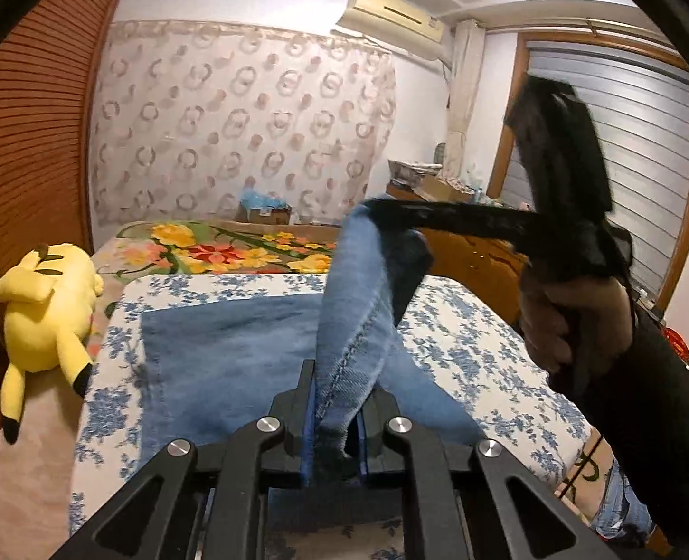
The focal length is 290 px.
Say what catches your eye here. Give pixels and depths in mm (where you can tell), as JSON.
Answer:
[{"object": "yellow plush toy", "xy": [50, 306]}, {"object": "wooden dresser", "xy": [474, 259], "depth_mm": 1560}, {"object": "blue floral sheet", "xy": [474, 354], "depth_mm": 411}]

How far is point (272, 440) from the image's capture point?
0.223 feet

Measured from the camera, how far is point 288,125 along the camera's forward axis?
1.798 metres

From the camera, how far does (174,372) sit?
230mm

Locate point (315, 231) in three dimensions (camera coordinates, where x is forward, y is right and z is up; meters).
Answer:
(1.563, -0.157, 0.261)

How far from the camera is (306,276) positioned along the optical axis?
0.511 metres

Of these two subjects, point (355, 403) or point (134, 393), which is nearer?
point (355, 403)

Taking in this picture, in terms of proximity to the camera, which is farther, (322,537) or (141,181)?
(141,181)

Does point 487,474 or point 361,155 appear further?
point 361,155

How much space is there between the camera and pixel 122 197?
1548mm

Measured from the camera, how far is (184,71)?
4.376 feet

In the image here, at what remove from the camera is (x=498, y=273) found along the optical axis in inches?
55.40

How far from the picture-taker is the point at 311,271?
113.0cm

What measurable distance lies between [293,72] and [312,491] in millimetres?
2159

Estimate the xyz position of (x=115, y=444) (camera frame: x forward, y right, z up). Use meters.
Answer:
(0.166, -0.199, -0.140)

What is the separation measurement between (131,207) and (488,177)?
252.2 centimetres

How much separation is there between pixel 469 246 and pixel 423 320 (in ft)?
4.272

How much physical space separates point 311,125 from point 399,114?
717 mm
